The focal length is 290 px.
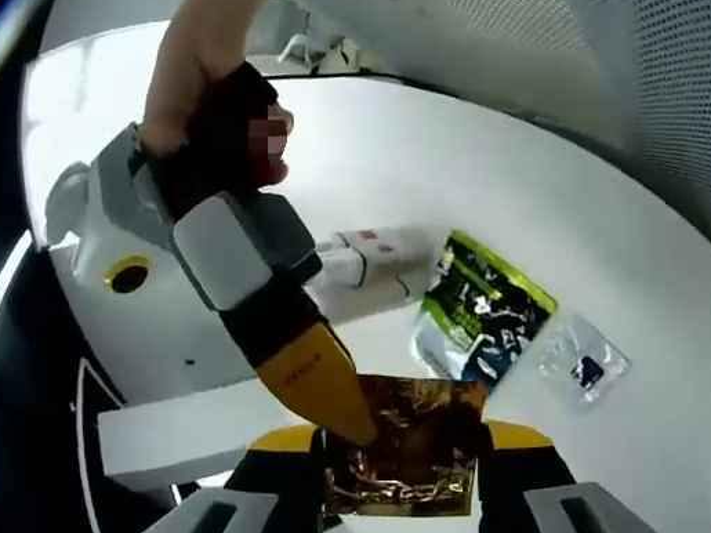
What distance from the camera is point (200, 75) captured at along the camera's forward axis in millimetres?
97

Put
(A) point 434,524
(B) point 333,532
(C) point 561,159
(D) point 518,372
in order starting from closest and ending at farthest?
(C) point 561,159
(D) point 518,372
(A) point 434,524
(B) point 333,532

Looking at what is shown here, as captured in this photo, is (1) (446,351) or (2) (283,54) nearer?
(1) (446,351)

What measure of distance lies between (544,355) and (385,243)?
0.174 m

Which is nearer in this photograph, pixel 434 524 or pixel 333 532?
pixel 434 524

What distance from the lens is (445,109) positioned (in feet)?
0.806

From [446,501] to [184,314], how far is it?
10.454ft

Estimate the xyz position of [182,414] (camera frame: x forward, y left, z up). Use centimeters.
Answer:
(229.2, 179.0, -142.3)

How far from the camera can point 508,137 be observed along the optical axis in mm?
196

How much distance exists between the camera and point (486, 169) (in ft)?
0.724

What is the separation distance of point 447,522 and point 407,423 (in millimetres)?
396

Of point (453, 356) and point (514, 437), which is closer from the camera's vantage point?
point (514, 437)

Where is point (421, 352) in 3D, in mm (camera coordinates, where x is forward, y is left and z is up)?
(316, -75, -98)

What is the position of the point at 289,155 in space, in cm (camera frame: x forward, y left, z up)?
(60.5, 14.9, 24.6)

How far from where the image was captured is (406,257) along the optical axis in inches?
10.74

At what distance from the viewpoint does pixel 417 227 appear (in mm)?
301

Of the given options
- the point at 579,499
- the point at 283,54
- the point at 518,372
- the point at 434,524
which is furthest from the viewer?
the point at 283,54

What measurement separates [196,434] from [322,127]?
2918 mm

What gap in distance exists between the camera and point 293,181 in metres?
0.592

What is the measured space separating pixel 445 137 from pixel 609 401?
0.271 m

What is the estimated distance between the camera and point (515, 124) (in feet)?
0.618

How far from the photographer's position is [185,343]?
110.41 inches

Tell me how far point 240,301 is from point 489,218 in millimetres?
211
